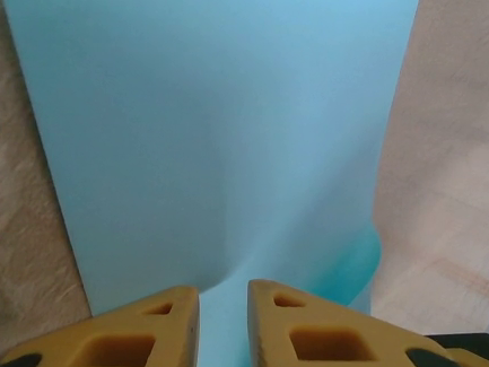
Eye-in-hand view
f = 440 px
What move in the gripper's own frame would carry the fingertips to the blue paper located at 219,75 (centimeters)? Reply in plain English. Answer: To get to the blue paper located at 219,75: 0.0 centimetres to the right, 4.8 centimetres up and 0.5 centimetres forward.
